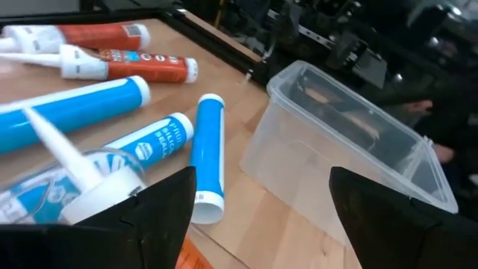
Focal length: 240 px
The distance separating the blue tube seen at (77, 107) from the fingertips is 28 centimeters.
